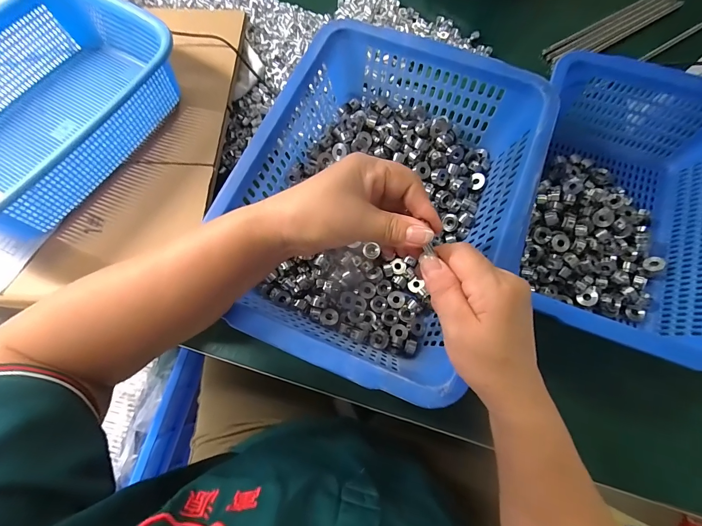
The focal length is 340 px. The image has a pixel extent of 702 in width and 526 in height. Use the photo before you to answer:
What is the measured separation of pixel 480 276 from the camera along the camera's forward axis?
22.6cm

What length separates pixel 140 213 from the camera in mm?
370

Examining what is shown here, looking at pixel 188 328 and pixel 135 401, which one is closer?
pixel 188 328

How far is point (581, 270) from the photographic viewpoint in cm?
38.1

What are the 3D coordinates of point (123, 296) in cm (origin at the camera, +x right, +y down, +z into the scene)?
(-16.3, 2.4, 24.1)

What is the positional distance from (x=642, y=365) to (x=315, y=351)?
1.710 feet

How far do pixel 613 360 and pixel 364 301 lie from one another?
460 mm

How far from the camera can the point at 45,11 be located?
387 mm

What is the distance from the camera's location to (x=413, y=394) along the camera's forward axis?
265 millimetres

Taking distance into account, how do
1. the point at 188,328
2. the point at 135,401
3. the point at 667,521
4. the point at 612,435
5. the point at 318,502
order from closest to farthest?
1. the point at 318,502
2. the point at 188,328
3. the point at 612,435
4. the point at 135,401
5. the point at 667,521

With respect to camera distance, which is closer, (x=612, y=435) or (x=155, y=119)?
(x=155, y=119)

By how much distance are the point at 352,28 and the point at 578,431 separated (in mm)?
714

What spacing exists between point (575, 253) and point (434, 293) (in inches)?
9.23

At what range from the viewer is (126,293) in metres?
0.24

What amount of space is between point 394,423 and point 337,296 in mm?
345

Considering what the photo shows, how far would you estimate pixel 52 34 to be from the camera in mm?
405

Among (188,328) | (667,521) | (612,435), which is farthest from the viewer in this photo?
(667,521)

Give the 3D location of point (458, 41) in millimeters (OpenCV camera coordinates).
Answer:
(163, -333, 506)

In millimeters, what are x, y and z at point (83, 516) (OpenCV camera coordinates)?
(-135, 128, 170)

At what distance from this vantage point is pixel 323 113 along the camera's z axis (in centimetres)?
41.9

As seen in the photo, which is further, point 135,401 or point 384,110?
point 135,401

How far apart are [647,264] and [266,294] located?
0.44 meters

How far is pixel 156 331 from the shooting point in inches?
9.92
